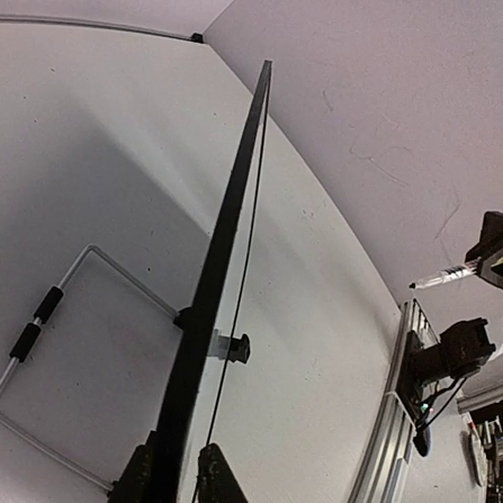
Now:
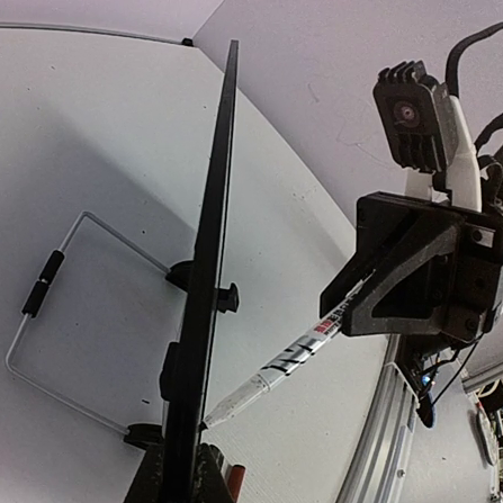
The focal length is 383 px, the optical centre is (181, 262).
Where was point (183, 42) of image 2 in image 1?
[193, 37]
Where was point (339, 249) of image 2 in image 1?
[346, 270]
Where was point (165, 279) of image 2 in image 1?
[173, 323]
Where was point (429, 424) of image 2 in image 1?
[424, 453]
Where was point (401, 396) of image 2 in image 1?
[399, 425]
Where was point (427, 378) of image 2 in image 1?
[425, 405]
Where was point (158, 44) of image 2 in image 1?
[166, 40]
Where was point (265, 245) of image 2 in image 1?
[274, 274]
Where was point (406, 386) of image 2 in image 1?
[405, 415]
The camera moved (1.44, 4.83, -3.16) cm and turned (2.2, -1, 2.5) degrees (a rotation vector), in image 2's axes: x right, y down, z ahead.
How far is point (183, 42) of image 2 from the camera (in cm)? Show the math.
Same point in image 1: (193, 37)
Lens distortion: too large to triangulate
Depth by eye: about 81.2 cm
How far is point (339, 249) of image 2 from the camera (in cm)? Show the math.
Same point in image 1: (346, 270)
Lens distortion: too large to triangulate
Depth by eye: about 63.2 cm
